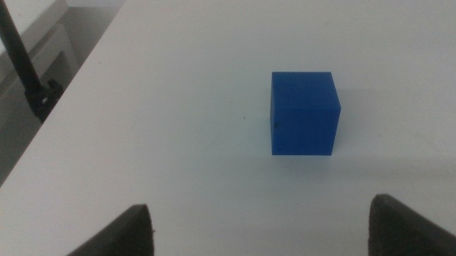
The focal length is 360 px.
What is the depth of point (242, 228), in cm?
24.1
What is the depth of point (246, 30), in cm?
45.5
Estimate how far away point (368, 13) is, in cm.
48.7
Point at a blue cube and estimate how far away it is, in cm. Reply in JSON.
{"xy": [304, 114], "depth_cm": 25.9}
